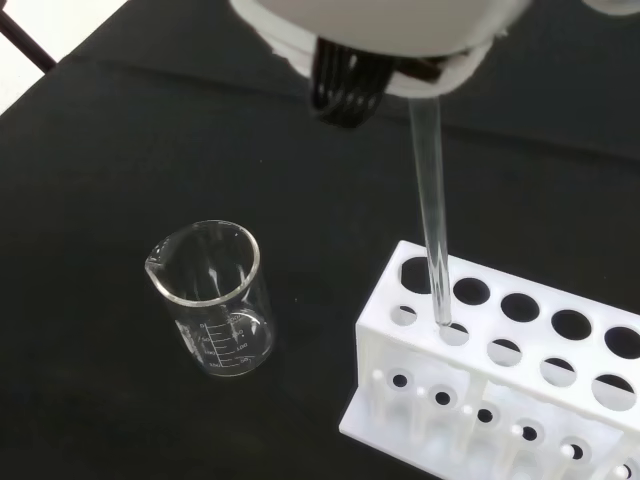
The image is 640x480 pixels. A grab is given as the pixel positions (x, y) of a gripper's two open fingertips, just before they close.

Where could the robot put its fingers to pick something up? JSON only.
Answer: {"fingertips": [[144, 310], [276, 266]]}

